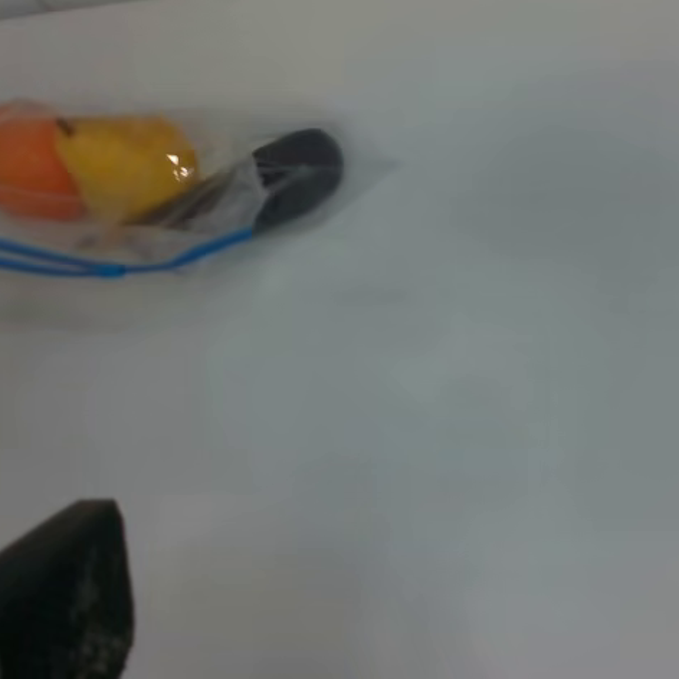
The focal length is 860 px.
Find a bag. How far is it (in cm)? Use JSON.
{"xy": [164, 183], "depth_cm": 50.0}
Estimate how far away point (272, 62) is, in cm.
55.6
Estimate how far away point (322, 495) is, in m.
0.425
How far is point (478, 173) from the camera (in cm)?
48.1
